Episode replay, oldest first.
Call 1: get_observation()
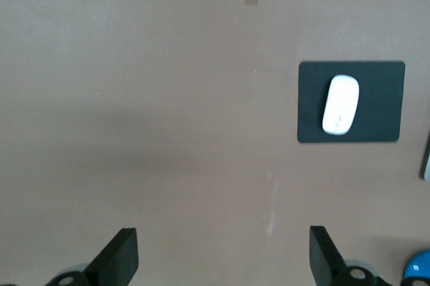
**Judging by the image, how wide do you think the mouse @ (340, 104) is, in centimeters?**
approx. 6.0 cm

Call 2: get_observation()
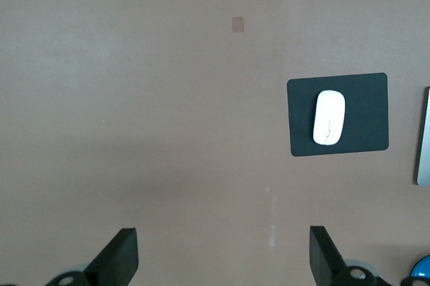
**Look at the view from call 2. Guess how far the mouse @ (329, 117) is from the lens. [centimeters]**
approx. 59.0 cm

